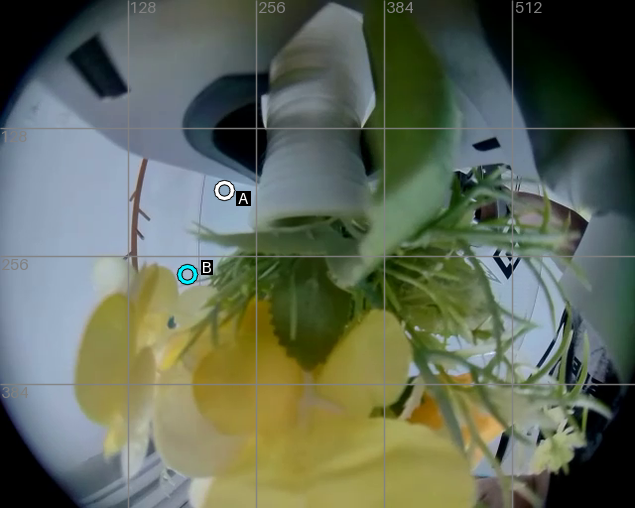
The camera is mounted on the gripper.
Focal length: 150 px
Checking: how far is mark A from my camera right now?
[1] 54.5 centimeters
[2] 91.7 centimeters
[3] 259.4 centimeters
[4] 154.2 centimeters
2
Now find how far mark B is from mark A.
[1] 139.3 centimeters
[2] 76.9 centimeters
2
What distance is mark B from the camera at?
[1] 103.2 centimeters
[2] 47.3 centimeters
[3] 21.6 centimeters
1
